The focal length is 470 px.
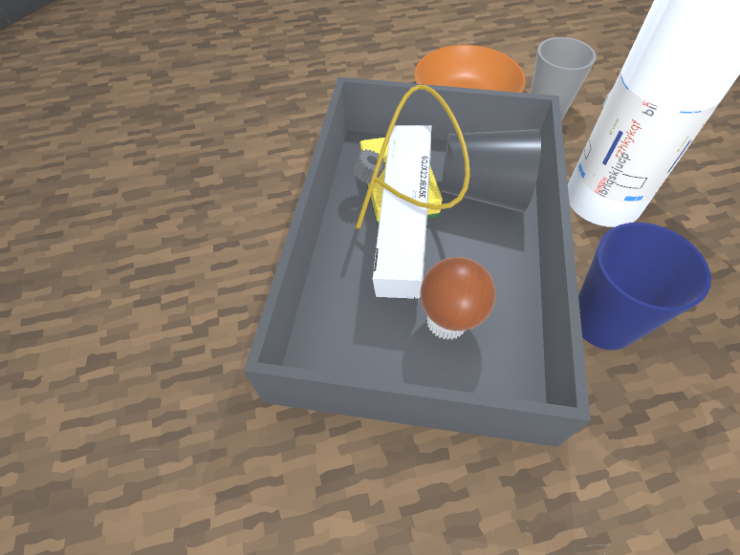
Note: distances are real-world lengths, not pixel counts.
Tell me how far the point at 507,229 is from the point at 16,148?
2.064 ft

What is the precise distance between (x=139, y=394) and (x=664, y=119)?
531 millimetres

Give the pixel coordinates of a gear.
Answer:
[367,165]

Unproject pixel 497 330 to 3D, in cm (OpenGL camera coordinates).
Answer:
(12.5, -5.1, -46.1)

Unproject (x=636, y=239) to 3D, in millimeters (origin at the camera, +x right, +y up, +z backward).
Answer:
(237, 34, -419)

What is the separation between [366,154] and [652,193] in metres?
0.31

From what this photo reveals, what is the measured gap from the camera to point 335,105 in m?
0.54

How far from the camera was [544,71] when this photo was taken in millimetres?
570

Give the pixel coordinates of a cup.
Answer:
(644, 276)

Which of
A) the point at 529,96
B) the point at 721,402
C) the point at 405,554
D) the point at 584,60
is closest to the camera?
the point at 405,554

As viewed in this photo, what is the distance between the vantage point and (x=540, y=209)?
0.53 m

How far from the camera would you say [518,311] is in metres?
0.47

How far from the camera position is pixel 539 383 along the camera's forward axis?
1.412 feet

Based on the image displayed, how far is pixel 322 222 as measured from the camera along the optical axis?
540mm

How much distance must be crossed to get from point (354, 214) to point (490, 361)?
226mm

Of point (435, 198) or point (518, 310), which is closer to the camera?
point (518, 310)

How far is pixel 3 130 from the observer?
63.9cm

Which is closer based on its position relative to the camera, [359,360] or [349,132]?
[359,360]

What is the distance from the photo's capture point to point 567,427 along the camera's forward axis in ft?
1.18
